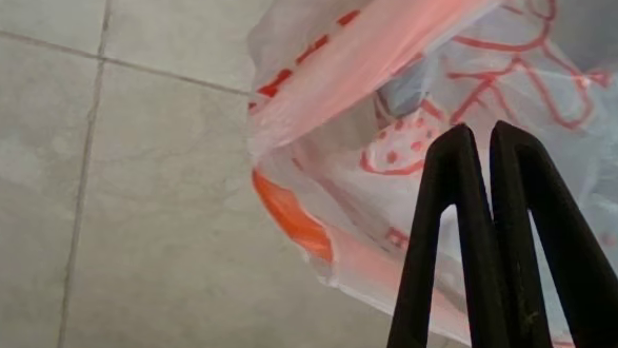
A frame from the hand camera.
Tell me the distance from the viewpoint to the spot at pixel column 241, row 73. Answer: 46.8 cm.
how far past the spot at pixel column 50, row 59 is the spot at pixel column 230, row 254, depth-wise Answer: 7.4 cm.
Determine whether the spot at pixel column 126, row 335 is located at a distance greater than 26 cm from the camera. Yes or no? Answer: Yes.
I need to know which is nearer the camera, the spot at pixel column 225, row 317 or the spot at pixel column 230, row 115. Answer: The spot at pixel column 230, row 115.
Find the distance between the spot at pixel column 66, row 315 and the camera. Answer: 56.4 cm.
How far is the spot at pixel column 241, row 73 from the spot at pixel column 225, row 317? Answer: 20.9 cm.
